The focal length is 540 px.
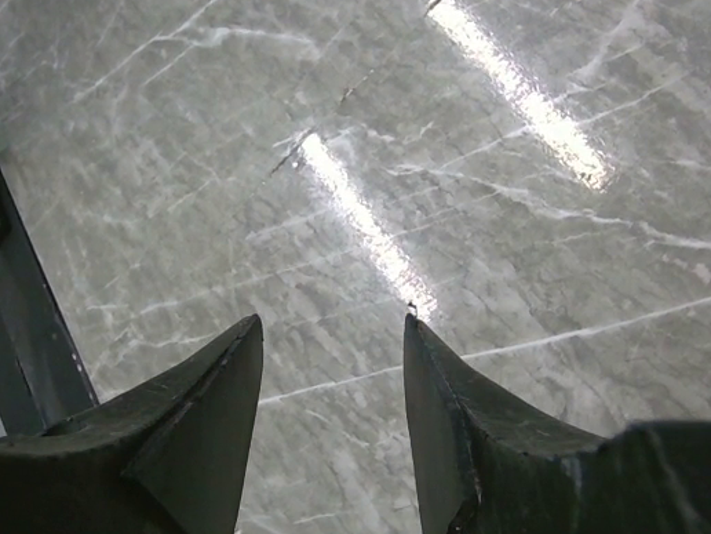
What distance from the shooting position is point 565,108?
27.2 centimetres

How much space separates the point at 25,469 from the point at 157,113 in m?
0.409

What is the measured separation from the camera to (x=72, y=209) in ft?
1.498

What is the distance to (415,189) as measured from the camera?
308 millimetres

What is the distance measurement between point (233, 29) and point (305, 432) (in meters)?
0.278

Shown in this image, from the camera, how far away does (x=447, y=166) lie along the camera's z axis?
0.984 feet

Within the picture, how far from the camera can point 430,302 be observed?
302mm

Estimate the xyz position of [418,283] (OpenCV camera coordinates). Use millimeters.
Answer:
(35, 9, 306)

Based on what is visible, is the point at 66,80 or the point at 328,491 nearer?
the point at 328,491

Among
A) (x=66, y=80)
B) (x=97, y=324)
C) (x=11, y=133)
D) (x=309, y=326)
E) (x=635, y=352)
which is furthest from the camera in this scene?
(x=11, y=133)

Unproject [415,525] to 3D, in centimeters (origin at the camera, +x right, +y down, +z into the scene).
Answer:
(3.3, 14.3, 30.1)

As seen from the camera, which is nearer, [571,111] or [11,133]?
[571,111]

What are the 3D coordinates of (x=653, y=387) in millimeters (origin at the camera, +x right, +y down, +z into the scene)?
(137, 55, 249)

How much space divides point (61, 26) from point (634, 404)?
52.9 cm

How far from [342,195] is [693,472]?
305 millimetres

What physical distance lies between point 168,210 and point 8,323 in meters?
0.219

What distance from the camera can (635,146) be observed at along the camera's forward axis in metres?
0.256

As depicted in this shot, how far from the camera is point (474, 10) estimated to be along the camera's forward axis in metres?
0.296

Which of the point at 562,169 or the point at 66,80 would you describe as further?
the point at 66,80

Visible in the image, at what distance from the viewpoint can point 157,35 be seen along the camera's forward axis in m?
0.414

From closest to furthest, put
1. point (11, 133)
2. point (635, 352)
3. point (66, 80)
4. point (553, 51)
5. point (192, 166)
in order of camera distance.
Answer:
point (635, 352) → point (553, 51) → point (192, 166) → point (66, 80) → point (11, 133)

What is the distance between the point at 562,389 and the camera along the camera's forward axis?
10.53 inches

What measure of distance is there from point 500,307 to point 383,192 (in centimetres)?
9.4
